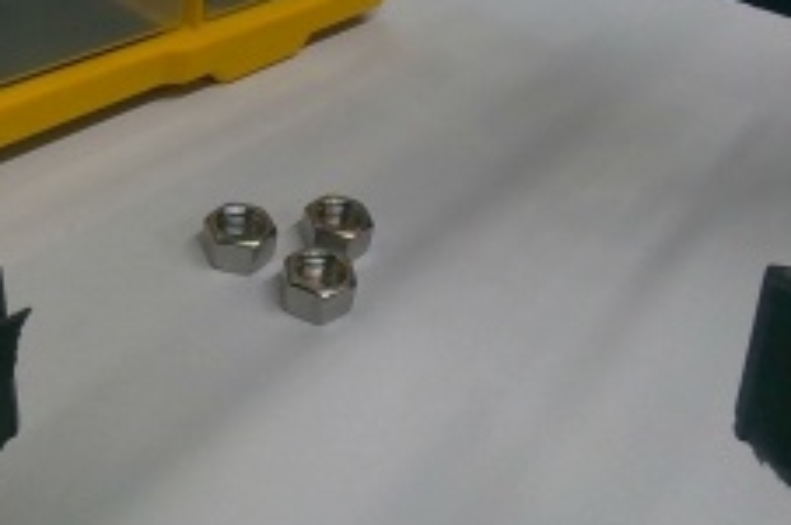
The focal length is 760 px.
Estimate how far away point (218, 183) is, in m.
0.272
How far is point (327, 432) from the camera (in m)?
0.199
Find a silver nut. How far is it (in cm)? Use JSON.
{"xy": [239, 236], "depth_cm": 24.3}
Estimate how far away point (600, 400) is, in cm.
22.2
